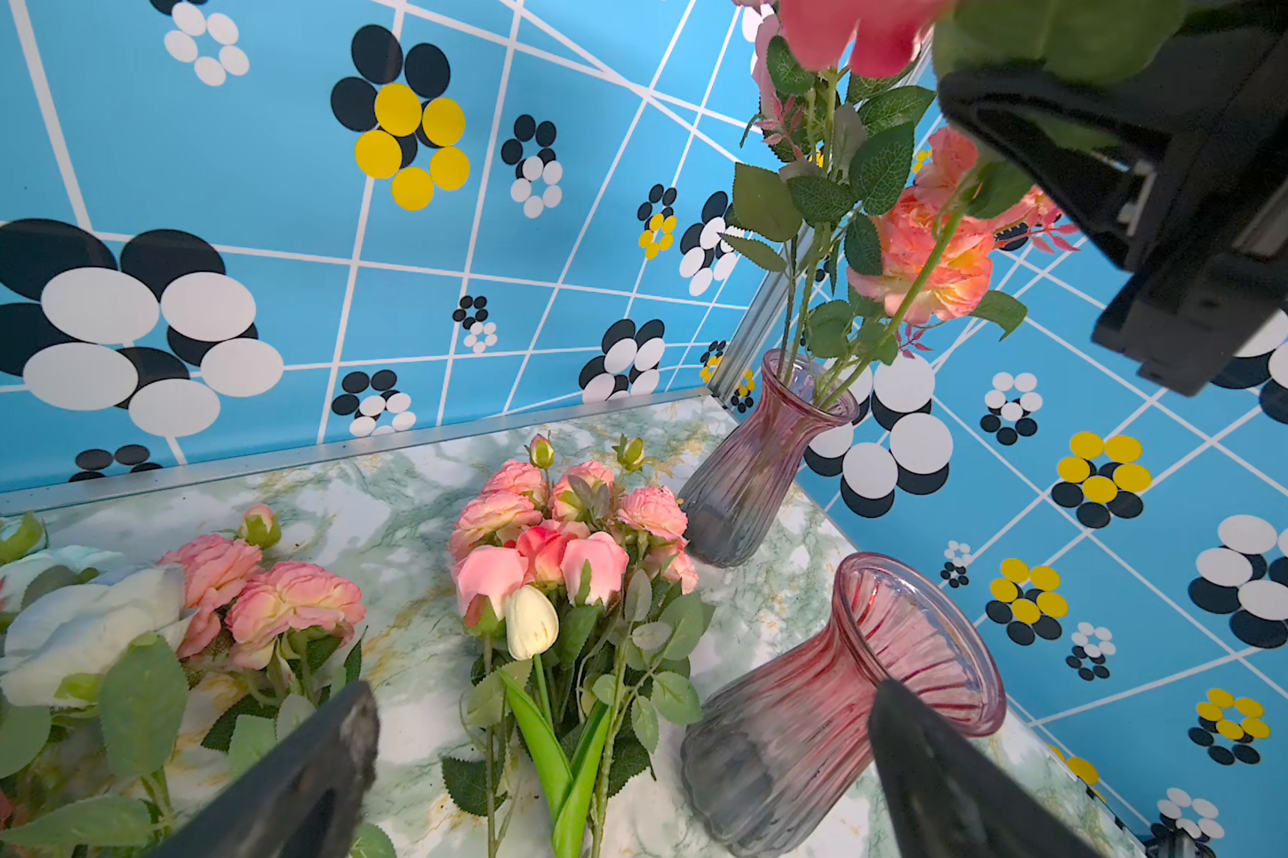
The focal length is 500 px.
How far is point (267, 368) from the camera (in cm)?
44.4
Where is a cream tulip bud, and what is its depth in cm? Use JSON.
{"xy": [532, 622], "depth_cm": 35.3}
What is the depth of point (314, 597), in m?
0.327
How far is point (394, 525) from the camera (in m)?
0.458
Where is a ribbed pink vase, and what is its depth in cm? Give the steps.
Location: (776, 750)
Edges: (683, 782), (965, 618)
Size in pixels = √((965 − 683)² + (782 − 618)²) = 326 px
Physical size ≈ 22.6 cm
Distance from the camera = focal length × physical size / size in pixels = 500 × 22.6 / 326 = 34.7 cm
